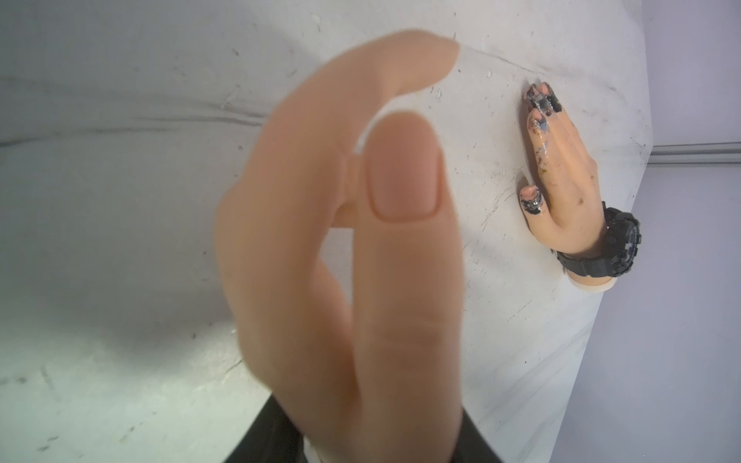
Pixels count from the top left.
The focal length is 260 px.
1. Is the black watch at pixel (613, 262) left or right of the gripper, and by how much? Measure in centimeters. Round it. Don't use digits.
Right by twenty-four centimetres.
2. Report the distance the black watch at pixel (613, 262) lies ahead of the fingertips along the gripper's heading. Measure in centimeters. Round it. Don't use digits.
Fifteen centimetres.
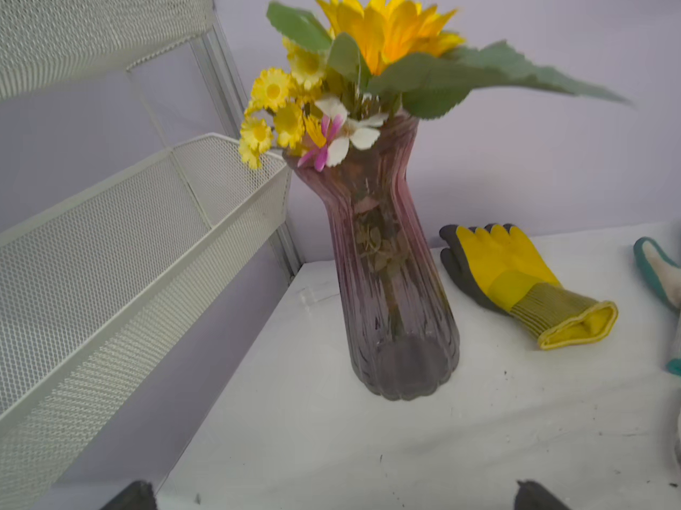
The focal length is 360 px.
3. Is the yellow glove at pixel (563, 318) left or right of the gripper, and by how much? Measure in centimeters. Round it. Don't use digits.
Right by nineteen centimetres.
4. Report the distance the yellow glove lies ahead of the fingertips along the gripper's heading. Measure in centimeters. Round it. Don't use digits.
Twenty centimetres.
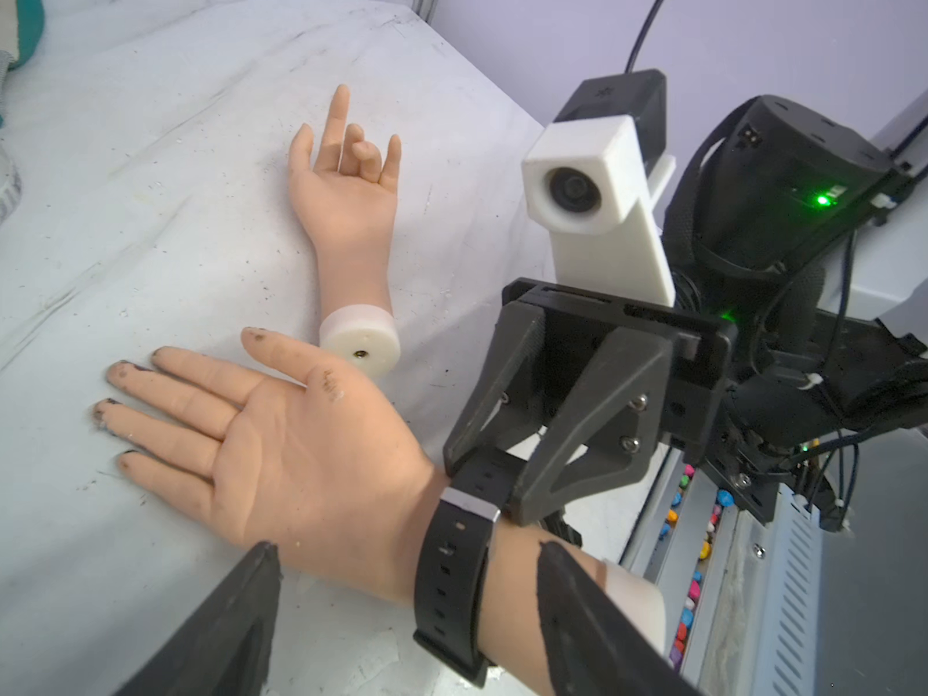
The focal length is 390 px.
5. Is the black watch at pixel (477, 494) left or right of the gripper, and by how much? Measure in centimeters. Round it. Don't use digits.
Right by two centimetres.
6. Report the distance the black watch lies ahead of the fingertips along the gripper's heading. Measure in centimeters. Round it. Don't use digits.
Four centimetres.
